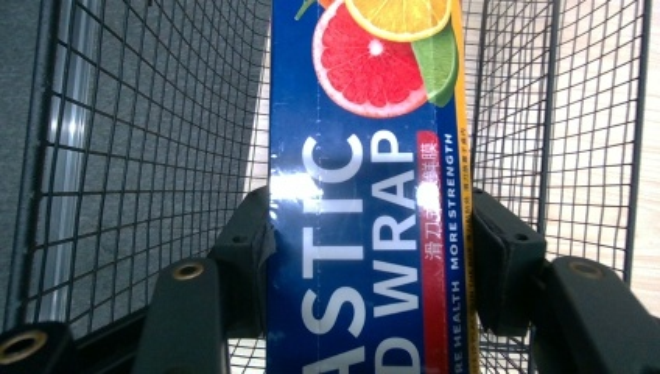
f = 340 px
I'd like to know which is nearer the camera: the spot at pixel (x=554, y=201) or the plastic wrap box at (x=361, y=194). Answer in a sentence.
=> Comparing the spot at pixel (x=554, y=201) and the plastic wrap box at (x=361, y=194), the smaller distance from the camera belongs to the plastic wrap box at (x=361, y=194).
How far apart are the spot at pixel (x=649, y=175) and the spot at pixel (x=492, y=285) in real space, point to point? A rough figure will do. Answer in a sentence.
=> Going straight from the spot at pixel (x=649, y=175) to the spot at pixel (x=492, y=285) covers 367 mm.
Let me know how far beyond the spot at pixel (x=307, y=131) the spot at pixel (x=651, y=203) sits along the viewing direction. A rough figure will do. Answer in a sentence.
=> The depth offset of the spot at pixel (x=651, y=203) relative to the spot at pixel (x=307, y=131) is 245 mm.
